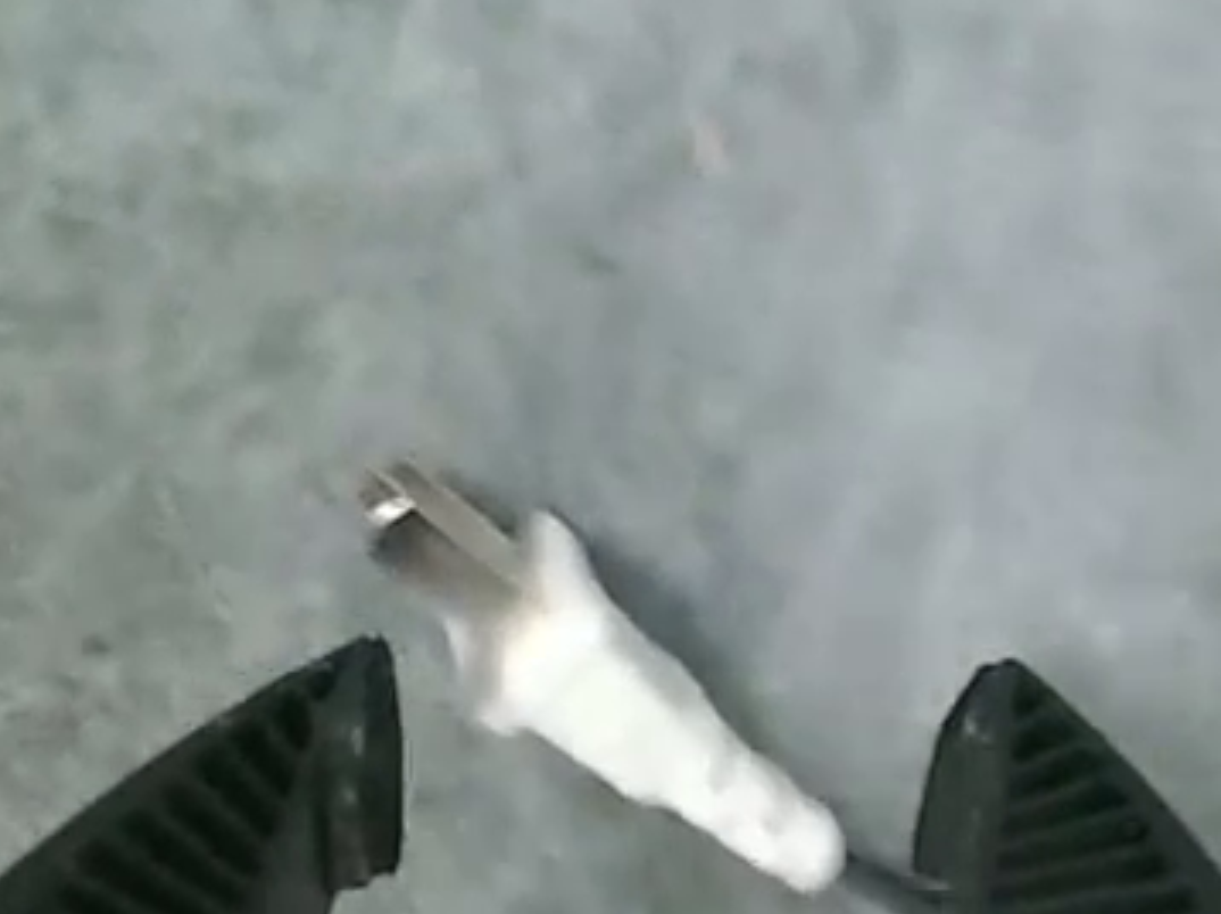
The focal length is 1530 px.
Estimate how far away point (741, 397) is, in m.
0.135
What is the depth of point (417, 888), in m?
0.162
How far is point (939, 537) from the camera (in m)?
0.137
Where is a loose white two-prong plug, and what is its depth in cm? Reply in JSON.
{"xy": [584, 687], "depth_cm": 14.0}
